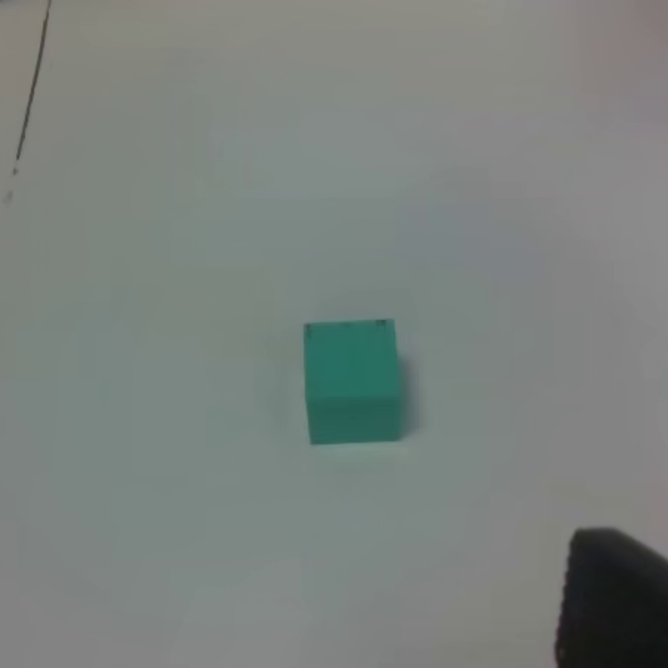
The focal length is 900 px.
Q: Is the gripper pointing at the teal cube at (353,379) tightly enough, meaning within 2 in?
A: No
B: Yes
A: A
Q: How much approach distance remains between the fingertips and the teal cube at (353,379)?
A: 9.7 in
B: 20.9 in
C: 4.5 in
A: A
